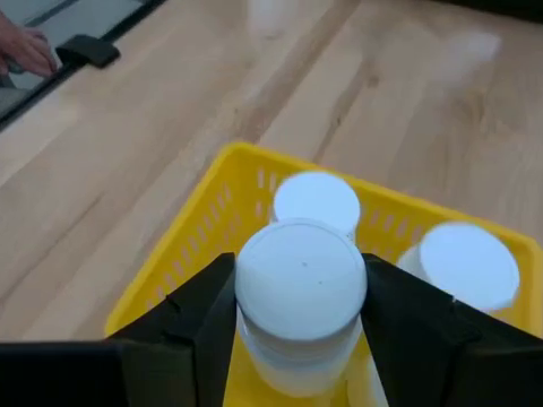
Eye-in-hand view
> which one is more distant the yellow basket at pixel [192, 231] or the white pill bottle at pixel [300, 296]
The yellow basket is the farther one.
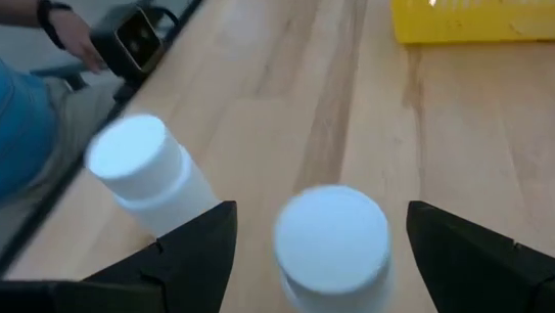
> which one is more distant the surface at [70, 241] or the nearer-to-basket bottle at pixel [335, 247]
The surface at [70, 241] is the farther one.
